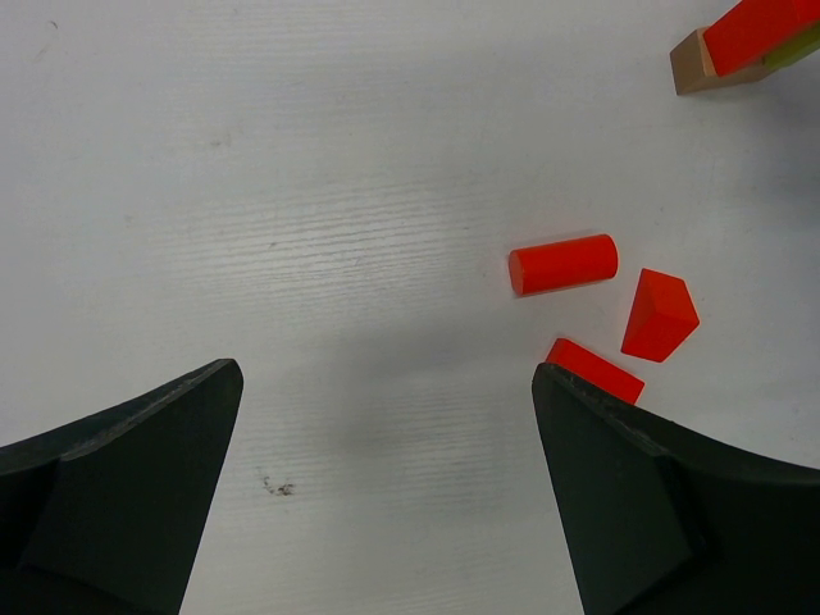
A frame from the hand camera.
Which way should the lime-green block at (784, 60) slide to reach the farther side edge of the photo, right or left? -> left
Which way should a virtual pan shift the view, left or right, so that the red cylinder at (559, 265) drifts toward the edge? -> left
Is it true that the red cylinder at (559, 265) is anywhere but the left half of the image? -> yes
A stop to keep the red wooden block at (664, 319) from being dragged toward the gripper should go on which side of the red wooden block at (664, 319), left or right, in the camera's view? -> left
